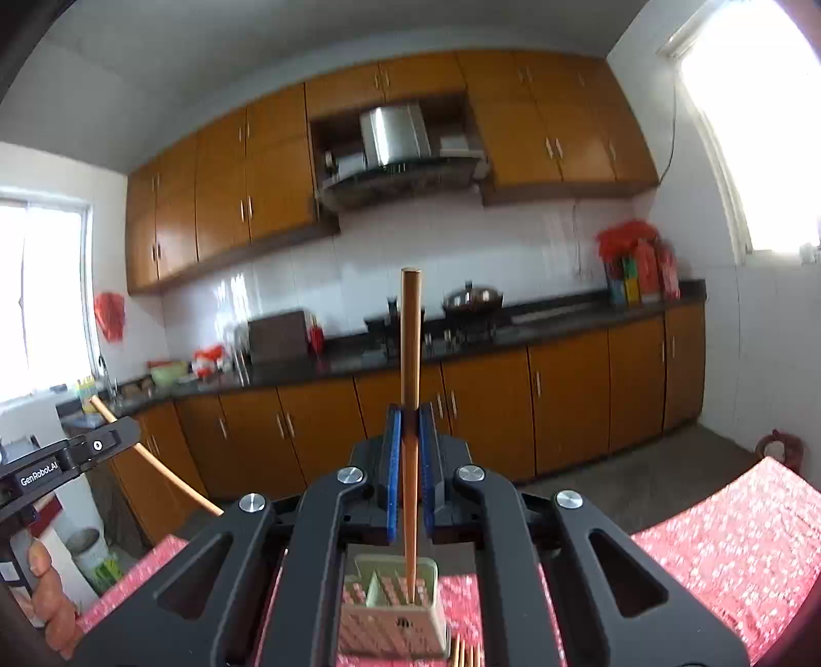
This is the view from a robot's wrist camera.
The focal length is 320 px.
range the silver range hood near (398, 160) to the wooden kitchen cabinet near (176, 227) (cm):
143
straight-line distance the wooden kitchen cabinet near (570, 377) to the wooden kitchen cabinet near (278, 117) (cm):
206
